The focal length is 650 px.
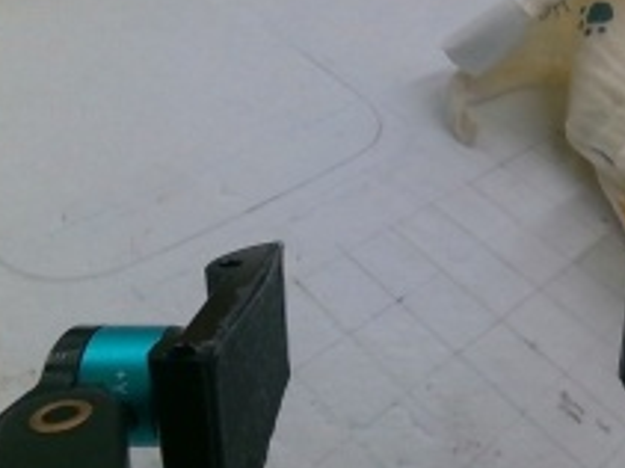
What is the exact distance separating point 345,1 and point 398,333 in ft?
0.67

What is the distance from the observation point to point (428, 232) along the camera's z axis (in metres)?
0.21

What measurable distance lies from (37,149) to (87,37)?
75 millimetres

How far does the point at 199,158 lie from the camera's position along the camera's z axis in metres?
0.23

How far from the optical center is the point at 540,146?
25.1cm

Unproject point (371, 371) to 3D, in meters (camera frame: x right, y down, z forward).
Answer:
(0.016, 0.037, 0.172)

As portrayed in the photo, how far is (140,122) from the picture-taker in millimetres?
242

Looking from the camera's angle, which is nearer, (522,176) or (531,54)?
(522,176)

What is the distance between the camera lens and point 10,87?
0.825 ft

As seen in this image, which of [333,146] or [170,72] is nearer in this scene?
[333,146]

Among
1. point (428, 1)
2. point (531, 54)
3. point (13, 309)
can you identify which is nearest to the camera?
point (13, 309)

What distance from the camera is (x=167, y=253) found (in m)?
0.20

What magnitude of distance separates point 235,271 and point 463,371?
99 mm

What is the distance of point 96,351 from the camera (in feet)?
0.27

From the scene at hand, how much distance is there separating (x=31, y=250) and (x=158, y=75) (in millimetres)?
98

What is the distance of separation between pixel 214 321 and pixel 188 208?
0.14 meters

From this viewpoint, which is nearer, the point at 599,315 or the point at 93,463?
the point at 93,463

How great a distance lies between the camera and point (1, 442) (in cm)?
6.5

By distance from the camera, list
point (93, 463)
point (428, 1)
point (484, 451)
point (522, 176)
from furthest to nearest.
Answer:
point (428, 1) > point (522, 176) > point (484, 451) > point (93, 463)

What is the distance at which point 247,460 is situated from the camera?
8.1cm

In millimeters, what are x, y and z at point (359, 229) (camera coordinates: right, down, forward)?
(16, -1, 210)

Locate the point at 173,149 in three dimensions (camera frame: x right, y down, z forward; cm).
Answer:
(-4.7, -2.9, 23.3)

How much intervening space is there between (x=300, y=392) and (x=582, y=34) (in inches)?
6.90
